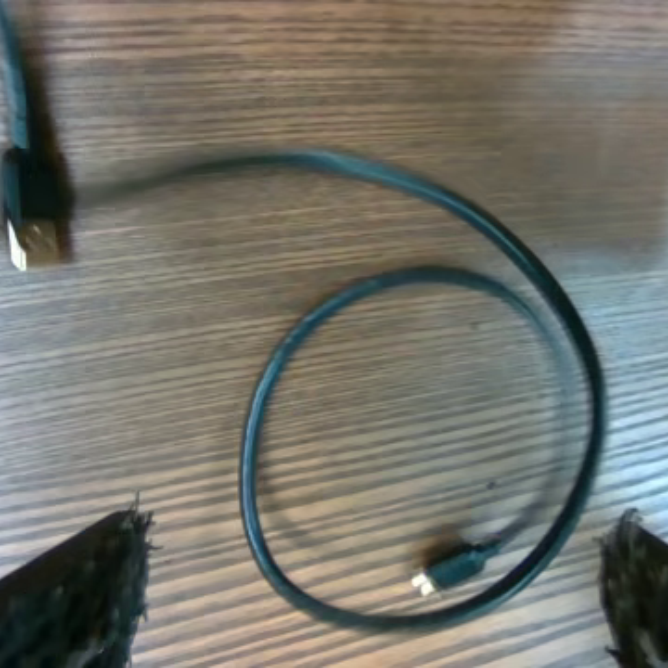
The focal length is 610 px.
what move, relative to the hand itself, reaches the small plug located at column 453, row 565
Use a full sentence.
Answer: Expressed in the hand's own frame, the displacement to the small plug located at column 453, row 565 is 2.8 centimeters to the right, 11.5 centimeters down and 10.4 centimeters forward.
